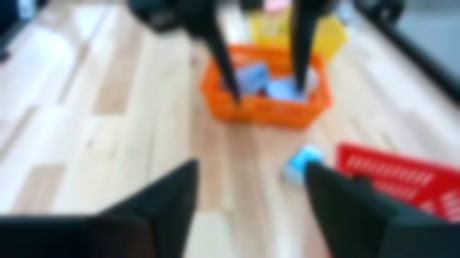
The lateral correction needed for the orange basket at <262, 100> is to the right.
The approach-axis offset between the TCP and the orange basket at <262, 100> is 17.1 cm.
